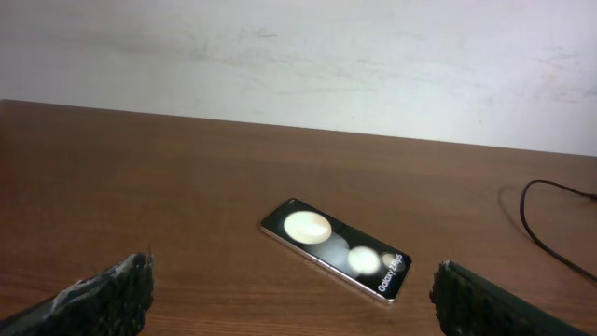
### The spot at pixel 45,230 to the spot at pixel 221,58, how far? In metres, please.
Roughly 0.383 metres.

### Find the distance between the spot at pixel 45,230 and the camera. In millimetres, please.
Roughly 322 millimetres.

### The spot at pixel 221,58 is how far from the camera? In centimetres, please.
Roughly 56.0 centimetres.

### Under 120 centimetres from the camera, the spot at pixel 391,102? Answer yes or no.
Yes.

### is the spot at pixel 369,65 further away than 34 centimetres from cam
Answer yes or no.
Yes.

